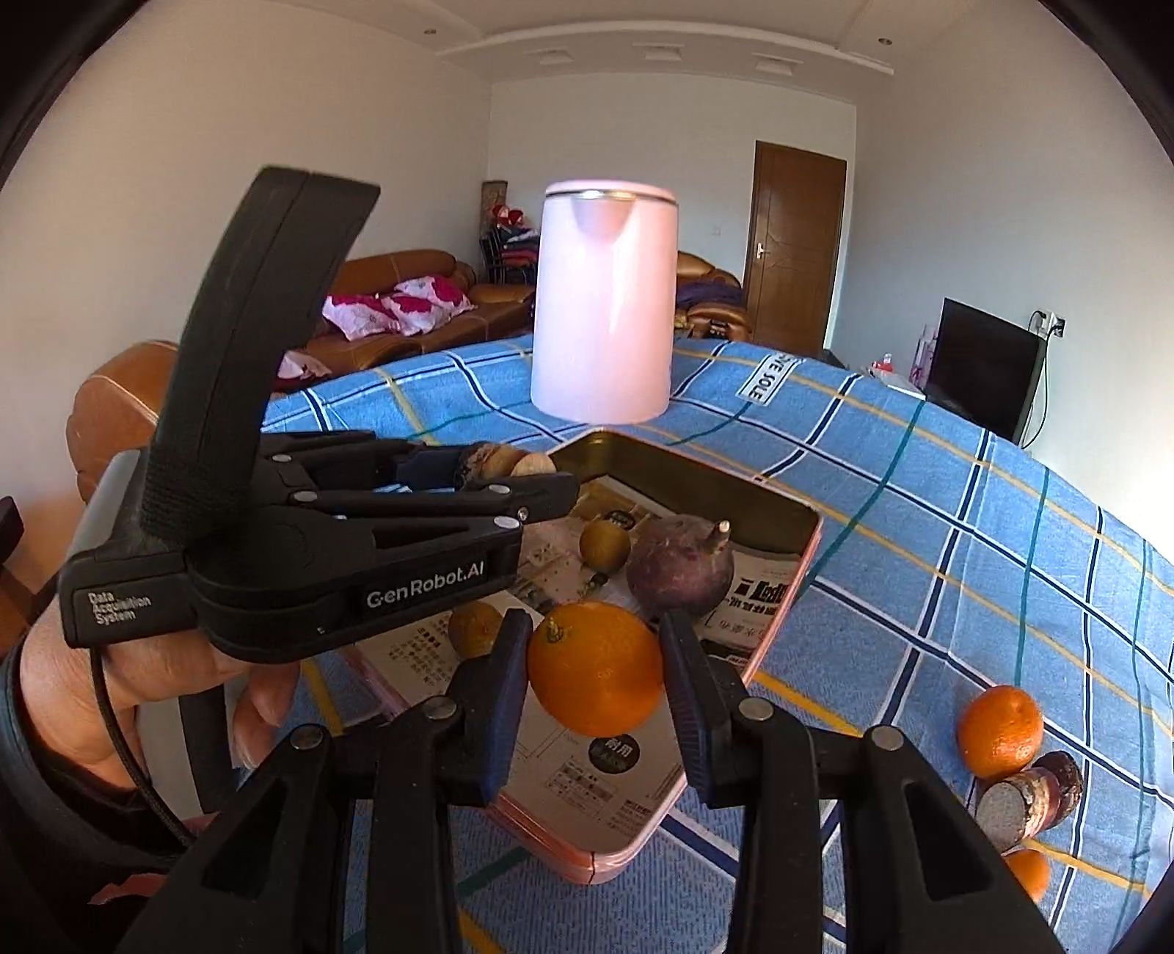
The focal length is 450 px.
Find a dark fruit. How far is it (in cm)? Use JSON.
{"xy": [682, 561], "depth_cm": 18.6}
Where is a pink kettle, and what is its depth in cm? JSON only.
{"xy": [605, 303], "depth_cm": 34.6}
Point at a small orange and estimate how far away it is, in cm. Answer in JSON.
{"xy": [593, 660], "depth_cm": 10.1}
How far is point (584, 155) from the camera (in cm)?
328.9
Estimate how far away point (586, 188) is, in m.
0.293
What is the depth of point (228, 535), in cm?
7.1
